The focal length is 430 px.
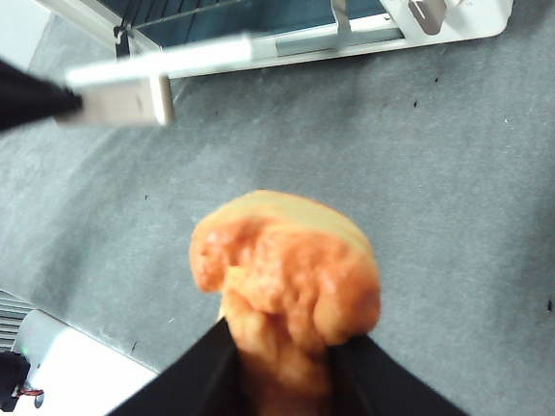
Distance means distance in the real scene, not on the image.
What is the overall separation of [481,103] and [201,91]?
29.5 cm

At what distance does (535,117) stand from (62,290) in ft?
1.672

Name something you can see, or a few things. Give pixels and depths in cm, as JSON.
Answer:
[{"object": "oven", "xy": [467, 20], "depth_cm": 26.6}, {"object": "golden-orange bread", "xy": [284, 276], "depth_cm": 8.7}]

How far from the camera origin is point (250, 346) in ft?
0.294

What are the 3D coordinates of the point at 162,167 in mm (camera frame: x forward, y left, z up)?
(482, 127, 45)

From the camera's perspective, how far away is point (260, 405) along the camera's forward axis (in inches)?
3.59

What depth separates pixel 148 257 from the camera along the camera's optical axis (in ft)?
1.473

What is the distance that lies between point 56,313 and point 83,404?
0.124 metres

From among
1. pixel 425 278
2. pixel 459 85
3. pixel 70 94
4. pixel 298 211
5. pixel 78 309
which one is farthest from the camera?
pixel 78 309

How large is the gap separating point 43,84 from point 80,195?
342 mm

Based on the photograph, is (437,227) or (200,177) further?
(200,177)

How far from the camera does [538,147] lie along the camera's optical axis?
0.868 feet

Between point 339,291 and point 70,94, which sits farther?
point 70,94

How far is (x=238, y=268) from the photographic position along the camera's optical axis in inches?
3.68

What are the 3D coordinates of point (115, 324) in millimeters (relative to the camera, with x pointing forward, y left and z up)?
(447, 165, -118)

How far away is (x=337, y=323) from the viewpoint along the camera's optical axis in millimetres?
86

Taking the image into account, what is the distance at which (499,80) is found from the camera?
0.291 meters

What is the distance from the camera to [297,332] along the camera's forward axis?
0.287 feet
